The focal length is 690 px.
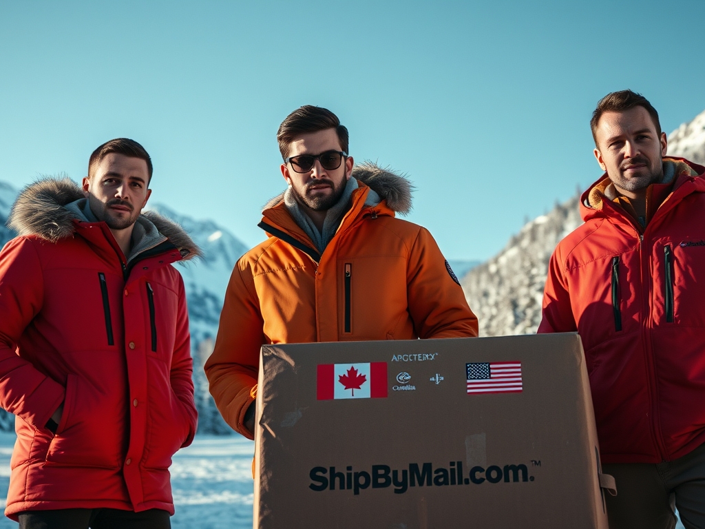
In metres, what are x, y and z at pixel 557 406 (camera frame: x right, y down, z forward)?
(0.72, 0.50, 2.39)

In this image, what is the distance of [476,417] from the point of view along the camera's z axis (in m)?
2.40

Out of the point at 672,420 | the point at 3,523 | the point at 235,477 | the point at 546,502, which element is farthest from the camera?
the point at 235,477

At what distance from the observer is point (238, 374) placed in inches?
134

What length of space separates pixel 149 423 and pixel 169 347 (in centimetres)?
47

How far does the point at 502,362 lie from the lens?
2.44 metres

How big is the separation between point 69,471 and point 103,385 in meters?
0.42

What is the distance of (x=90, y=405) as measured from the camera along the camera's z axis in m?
3.42

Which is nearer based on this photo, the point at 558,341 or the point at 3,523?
the point at 558,341

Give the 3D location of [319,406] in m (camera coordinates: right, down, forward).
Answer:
(-0.12, 0.50, 2.44)

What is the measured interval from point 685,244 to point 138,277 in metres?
2.77

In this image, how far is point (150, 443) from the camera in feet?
12.0

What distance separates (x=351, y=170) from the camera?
3672 millimetres

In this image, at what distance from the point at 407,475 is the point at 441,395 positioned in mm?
297

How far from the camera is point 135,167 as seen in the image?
3.96 m

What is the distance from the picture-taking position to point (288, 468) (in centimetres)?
239

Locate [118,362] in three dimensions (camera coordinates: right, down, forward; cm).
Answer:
(-119, 50, 361)

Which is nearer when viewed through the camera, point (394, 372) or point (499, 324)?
point (394, 372)

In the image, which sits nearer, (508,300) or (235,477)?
(235,477)

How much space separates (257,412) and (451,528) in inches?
30.9

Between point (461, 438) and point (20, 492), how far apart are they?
2150 millimetres

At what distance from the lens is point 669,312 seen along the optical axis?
3050 mm

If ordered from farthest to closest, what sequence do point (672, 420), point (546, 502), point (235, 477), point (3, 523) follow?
point (235, 477)
point (3, 523)
point (672, 420)
point (546, 502)
